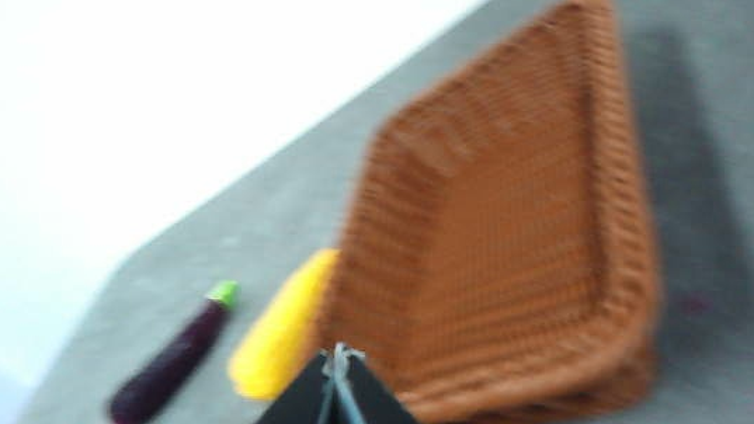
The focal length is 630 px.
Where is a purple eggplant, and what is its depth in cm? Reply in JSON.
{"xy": [142, 396], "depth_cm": 56.4}
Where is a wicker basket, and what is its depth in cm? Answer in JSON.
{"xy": [494, 284], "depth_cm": 36.6}
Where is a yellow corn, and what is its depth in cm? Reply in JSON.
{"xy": [267, 358], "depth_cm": 44.6}
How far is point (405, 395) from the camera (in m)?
0.271
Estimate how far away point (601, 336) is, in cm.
22.0
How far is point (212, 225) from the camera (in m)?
0.864
